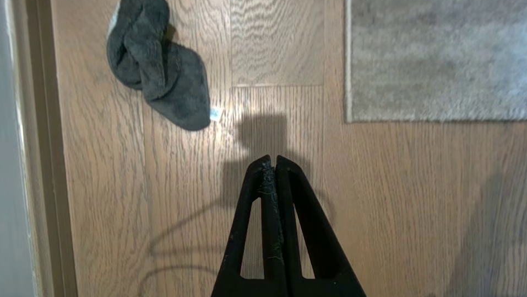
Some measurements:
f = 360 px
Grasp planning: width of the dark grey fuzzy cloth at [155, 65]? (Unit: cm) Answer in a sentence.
Measured across, the dark grey fuzzy cloth at [155, 65] comes to 9 cm.

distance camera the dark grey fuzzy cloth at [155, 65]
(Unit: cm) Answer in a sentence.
The dark grey fuzzy cloth at [155, 65] sits 43 cm from the camera.

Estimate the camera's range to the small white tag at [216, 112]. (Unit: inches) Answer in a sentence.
In camera coordinates, the small white tag at [216, 112] has a depth of 20 in.

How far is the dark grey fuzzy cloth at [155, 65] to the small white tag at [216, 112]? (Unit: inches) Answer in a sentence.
The real-world distance between the dark grey fuzzy cloth at [155, 65] and the small white tag at [216, 112] is approximately 4 in.

